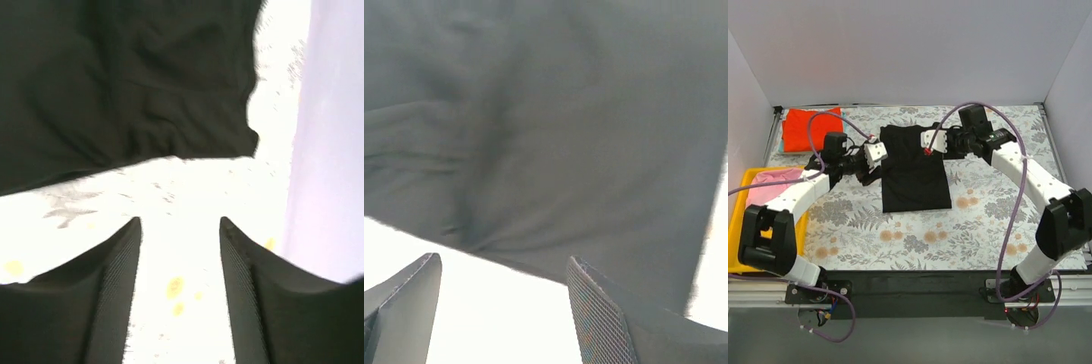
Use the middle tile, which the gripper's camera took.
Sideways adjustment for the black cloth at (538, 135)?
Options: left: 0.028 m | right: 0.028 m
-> right: 0.028 m
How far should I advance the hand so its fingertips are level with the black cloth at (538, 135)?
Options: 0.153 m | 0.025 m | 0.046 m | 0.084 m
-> 0.153 m
